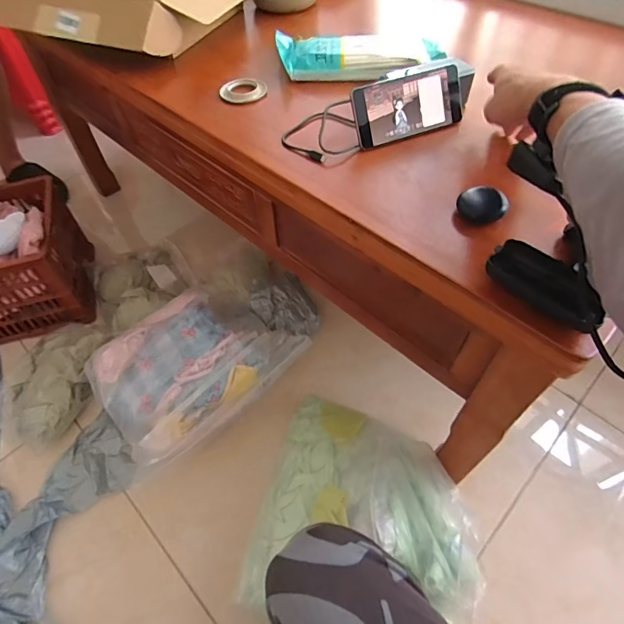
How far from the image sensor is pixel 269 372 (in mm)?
841

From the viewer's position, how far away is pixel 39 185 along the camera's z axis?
1.02 m

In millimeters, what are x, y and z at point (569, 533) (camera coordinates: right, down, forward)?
(471, 406, 757)

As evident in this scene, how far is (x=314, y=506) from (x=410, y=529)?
0.501 ft

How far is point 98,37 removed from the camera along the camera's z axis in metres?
0.71

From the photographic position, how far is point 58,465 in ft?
2.74

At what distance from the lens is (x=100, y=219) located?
1867mm

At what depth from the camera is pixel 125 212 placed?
143.2 cm

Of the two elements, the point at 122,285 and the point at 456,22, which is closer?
the point at 122,285

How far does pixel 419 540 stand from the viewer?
2.052 ft

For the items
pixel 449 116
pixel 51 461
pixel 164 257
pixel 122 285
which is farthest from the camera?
pixel 164 257

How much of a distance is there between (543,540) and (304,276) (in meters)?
0.65

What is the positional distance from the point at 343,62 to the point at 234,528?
817 mm

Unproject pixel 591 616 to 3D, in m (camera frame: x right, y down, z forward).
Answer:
(0.469, 0.510, 0.694)

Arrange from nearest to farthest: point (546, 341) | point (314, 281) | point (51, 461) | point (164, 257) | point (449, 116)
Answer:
point (546, 341) → point (449, 116) → point (314, 281) → point (51, 461) → point (164, 257)

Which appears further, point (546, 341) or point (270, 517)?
point (270, 517)

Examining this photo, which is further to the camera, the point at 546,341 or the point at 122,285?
the point at 122,285

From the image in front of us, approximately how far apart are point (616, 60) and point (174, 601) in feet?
5.61

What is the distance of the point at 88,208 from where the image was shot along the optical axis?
183.2 cm

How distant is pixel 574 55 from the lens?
1.29m

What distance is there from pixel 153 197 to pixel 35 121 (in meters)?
0.60

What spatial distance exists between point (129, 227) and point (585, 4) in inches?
60.39

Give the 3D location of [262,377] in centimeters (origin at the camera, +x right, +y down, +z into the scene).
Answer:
(-9.9, 13.1, 83.4)
